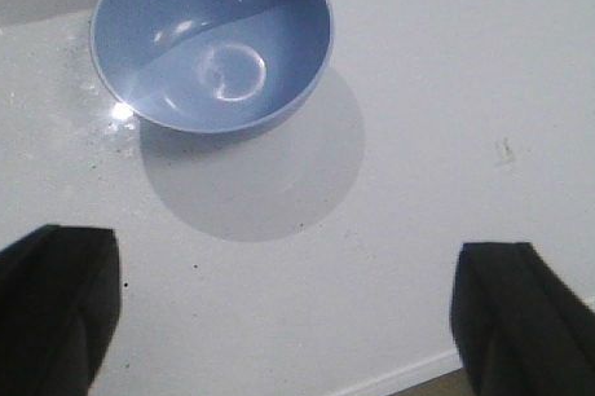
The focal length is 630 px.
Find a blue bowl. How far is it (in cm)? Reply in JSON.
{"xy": [212, 27], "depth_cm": 41.3}
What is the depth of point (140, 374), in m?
0.326
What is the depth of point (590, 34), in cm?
41.8
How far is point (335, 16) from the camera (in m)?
0.427
